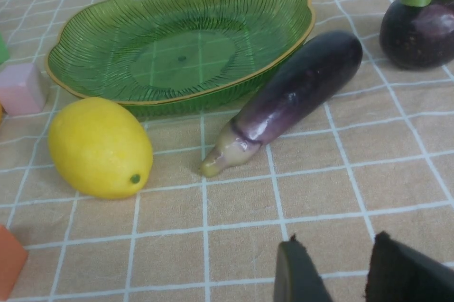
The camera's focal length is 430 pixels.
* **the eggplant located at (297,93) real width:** 4 centimetres
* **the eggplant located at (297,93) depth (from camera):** 30 centimetres
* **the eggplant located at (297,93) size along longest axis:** 15 centimetres
